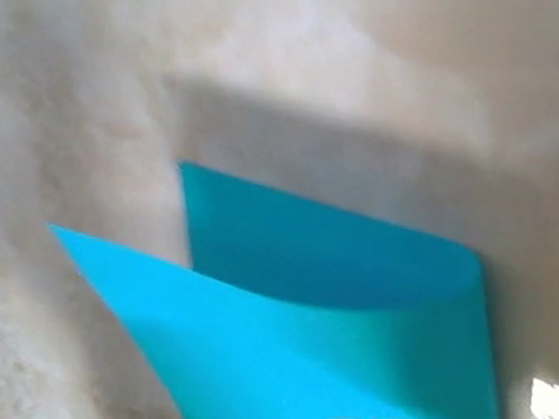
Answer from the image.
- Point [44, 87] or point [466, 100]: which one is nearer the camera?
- Point [466, 100]
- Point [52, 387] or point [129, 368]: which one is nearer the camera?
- Point [129, 368]
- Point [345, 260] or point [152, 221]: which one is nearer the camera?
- Point [345, 260]
